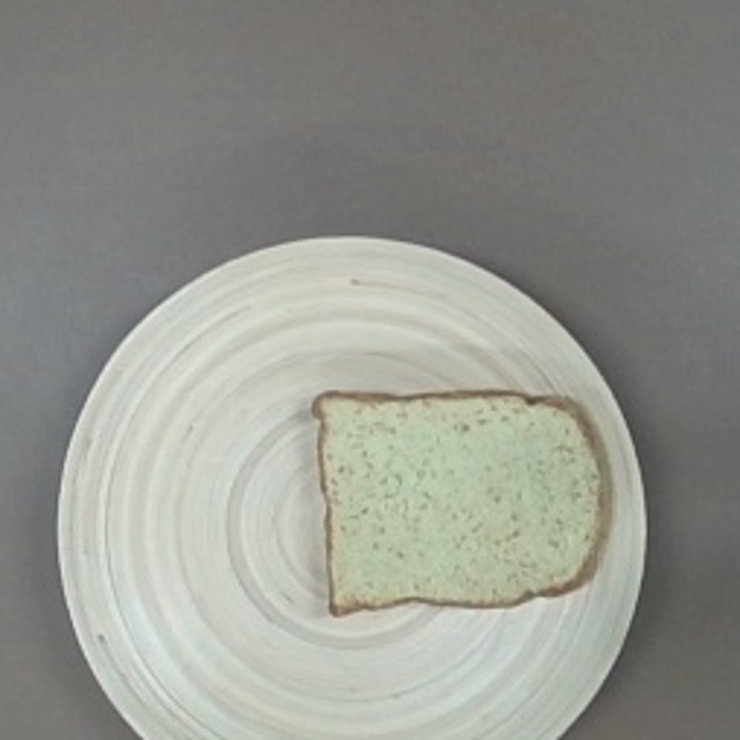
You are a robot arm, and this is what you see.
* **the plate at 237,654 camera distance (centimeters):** 61.5
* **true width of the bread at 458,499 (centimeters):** 14.1
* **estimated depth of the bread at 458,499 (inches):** 22.8
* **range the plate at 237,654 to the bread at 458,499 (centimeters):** 14.9
